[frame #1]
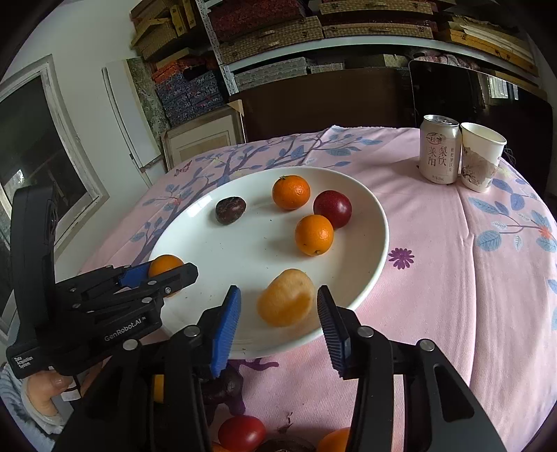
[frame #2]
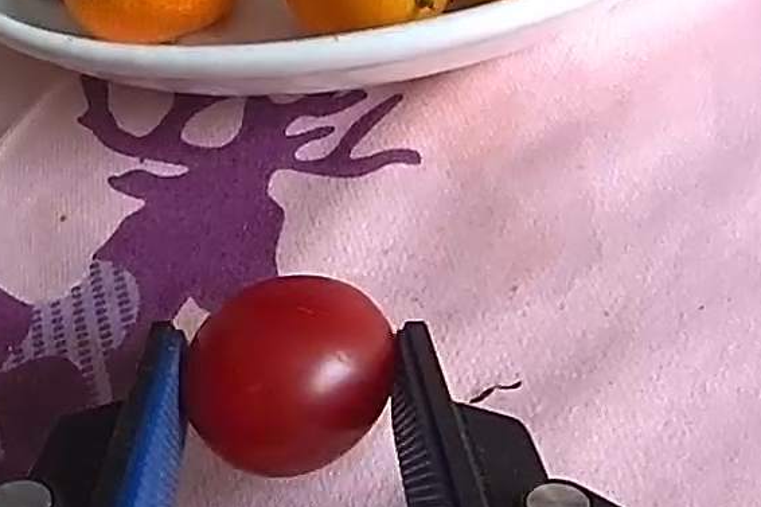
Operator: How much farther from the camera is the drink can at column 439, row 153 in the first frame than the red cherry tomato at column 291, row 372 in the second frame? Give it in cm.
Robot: 9.8 cm.
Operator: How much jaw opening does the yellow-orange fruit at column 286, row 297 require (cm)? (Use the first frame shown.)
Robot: 4.4 cm.
